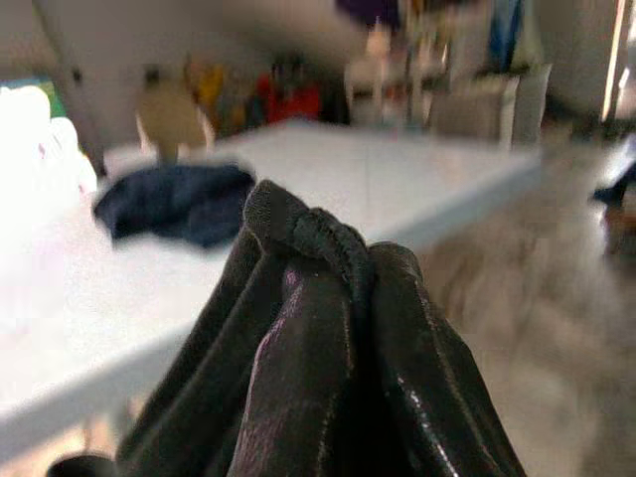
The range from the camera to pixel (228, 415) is 9.5 centimetres.
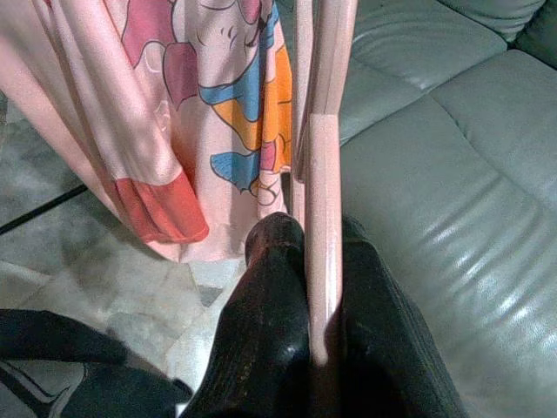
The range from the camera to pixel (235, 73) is 27.6 centimetres.
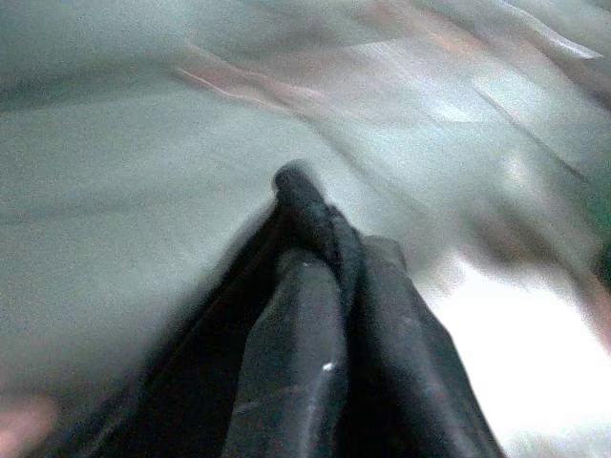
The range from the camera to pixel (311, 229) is 7.7 centimetres.
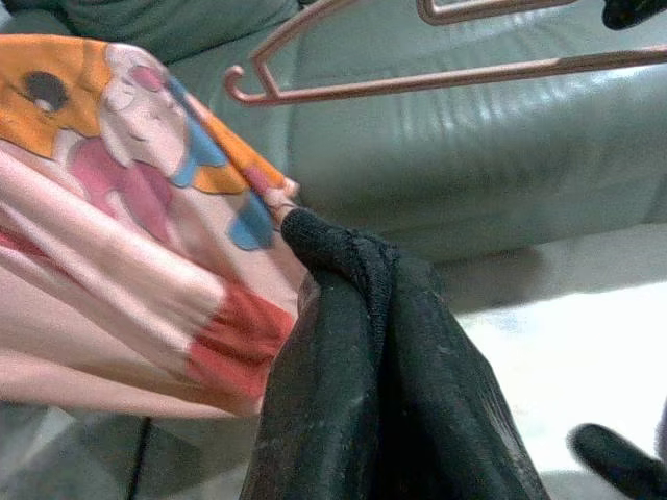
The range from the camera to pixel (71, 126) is 32.2 centimetres.
